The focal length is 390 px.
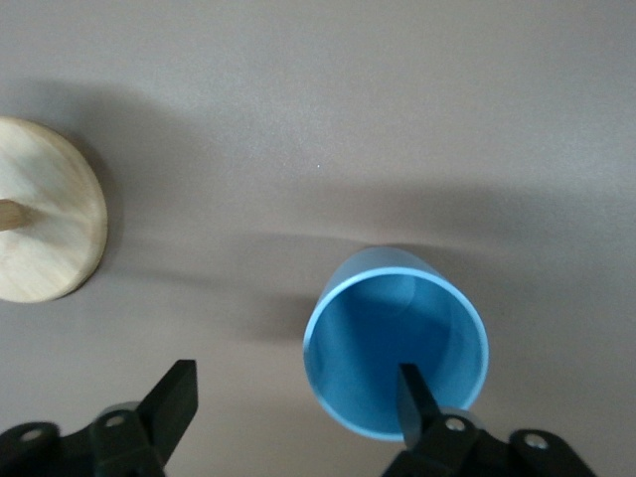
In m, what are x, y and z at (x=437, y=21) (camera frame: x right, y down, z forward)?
(0.070, -0.134, 0.231)

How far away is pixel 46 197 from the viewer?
26.0 cm

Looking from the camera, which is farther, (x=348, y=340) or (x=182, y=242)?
(x=182, y=242)

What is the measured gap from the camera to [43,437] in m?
0.10

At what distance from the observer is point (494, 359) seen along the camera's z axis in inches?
10.55

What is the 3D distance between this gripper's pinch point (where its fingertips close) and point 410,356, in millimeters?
86

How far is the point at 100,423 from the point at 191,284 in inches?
6.83

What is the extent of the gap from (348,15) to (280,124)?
0.254ft

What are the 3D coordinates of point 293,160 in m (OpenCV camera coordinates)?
(-0.018, -0.054, 0.254)

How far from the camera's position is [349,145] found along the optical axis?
0.817 ft

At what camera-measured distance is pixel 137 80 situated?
253 millimetres

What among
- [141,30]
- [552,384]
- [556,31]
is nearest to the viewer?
[556,31]

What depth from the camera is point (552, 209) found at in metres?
0.24

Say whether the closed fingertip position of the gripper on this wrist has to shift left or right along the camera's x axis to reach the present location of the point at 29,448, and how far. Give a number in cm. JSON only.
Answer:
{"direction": "left", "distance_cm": 6.3}

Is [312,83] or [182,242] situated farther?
[182,242]

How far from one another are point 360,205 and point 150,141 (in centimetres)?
14.8

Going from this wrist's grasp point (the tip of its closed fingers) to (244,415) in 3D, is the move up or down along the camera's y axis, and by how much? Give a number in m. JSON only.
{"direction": "down", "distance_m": 0.070}

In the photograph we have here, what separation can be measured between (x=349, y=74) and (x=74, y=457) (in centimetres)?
23.0

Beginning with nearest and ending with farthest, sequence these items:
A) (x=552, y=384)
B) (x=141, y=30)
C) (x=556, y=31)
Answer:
(x=556, y=31)
(x=141, y=30)
(x=552, y=384)

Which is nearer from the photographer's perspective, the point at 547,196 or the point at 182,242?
the point at 547,196

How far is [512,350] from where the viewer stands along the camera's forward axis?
265mm

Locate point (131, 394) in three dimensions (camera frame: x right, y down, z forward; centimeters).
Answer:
(-14.8, 11.9, 29.9)

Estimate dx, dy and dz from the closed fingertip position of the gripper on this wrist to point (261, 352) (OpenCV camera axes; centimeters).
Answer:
(-3.3, 1.8, 11.8)

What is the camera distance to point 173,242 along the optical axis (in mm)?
272

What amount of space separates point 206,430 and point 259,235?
16.3 centimetres

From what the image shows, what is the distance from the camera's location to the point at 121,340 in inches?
11.45

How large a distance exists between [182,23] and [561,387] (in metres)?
0.35
